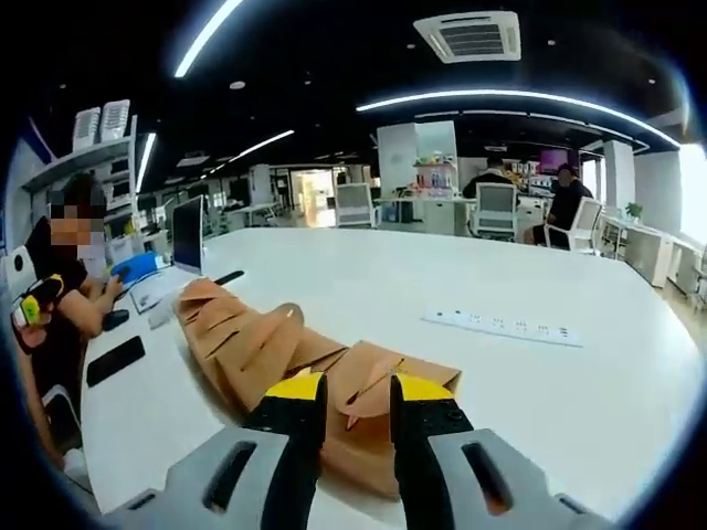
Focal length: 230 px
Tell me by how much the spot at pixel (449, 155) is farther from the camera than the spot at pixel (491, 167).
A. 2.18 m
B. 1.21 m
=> B.
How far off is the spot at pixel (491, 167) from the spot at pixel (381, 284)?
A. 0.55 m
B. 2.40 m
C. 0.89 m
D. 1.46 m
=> B.
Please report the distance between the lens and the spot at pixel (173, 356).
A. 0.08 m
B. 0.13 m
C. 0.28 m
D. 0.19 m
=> C.
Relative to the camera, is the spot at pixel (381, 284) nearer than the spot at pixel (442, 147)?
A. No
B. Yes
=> B.
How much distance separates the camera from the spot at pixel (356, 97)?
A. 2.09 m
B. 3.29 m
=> B.
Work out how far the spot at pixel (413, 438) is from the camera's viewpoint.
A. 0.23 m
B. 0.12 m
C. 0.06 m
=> C.
